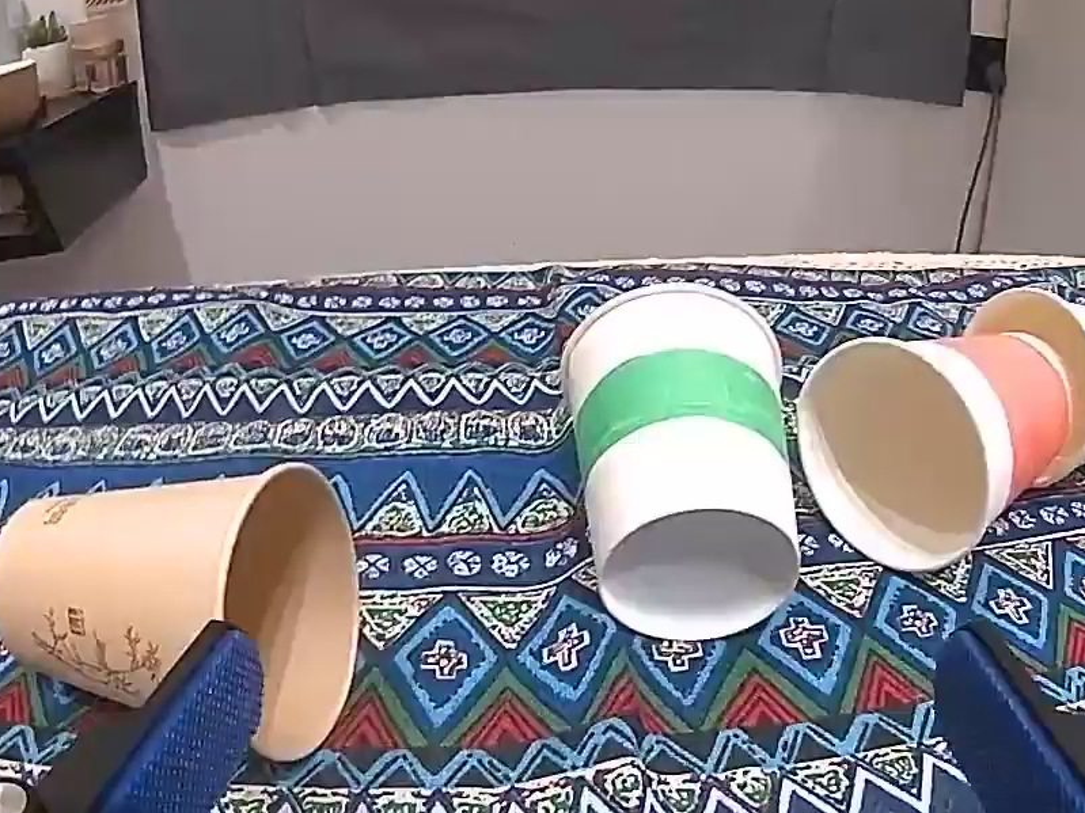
[request] What gripper opening do I need for the white cup near (675, 401)?
[reply] 2.2 in
[request] how long the white cup near (675, 401) in real life
[reply] 4.2 in
